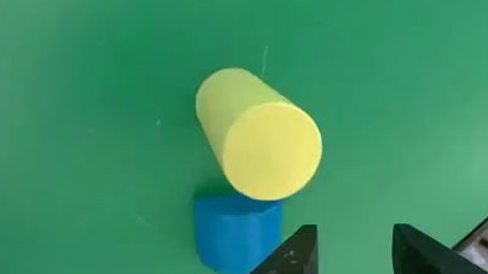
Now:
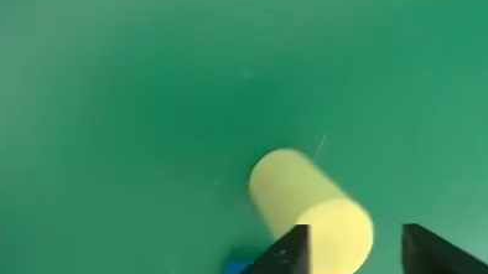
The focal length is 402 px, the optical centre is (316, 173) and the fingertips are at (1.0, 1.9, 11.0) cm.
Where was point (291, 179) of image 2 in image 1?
[232, 101]
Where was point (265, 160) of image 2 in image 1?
[207, 83]
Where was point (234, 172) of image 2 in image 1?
[180, 102]
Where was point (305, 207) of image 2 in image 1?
[235, 120]
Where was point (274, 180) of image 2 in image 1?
[216, 105]
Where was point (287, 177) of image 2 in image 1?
[228, 100]
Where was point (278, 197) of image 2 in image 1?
[220, 124]
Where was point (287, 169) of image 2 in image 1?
[229, 90]
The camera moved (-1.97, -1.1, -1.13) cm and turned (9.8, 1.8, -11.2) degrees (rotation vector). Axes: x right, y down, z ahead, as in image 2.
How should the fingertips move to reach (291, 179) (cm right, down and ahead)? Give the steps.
Same point in image 1: (232, 101)
Lens distortion: small
Without the rotation = (232, 101) rotated by (-9.8, -1.8, 11.2) degrees = (229, 154)
Parallax in x = 229 - 291 = -62 px
Pixels from centre = 229 - 316 = -87 px
Depth = (focal length × move right - pixels from centre × move ahead) / parallax = (402 × (-1.97) - (-87) × (-1.13)) / (-62) = (-791.94 - 98.31) / (-62) = -890.25 / (-62) = 14.4 cm
Right of the camera = (x - centre x) × depth / focal length = (291 - 316) × 14.4 / 402 = -0.9 cm
Down from the camera = (y - centre y) × depth / focal length = (179 - 173) × 14.4 / 402 = 0.2 cm
From the fingertips = (right, down, depth) - fingertips = (-0.9, 0.2, 14.4) - (1.0, 1.9, 11.0) = (-1.9, -1.7, 3.4) cm
Between the fingers? no
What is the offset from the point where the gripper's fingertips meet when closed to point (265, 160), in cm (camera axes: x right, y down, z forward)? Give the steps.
Same point in image 1: (207, 83)
Lens distortion: small
Without the rotation = (207, 83) rotated by (-9.8, -1.8, 11.2) degrees = (209, 132)
Parallax in x = 209 - 265 = -56 px
Pixels from centre = 209 - 316 = -107 px
Depth = (focal length × move right - pixels from centre × move ahead) / parallax = (402 × (-1.97) - (-107) × (-1.13)) / (-56) = (-791.94 - 120.91) / (-56) = -912.85 / (-56) = 16.3 cm
Right of the camera = (x - centre x) × depth / focal length = (265 - 316) × 16.3 / 402 = -2.1 cm
Down from the camera = (y - centre y) × depth / focal length = (160 - 173) × 16.3 / 402 = -0.5 cm
From the fingertips = (right, down, depth) - fingertips = (-2.1, -0.5, 16.3) - (1.0, 1.9, 11.0) = (-3.1, -2.4, 5.3) cm
Between the fingers? no
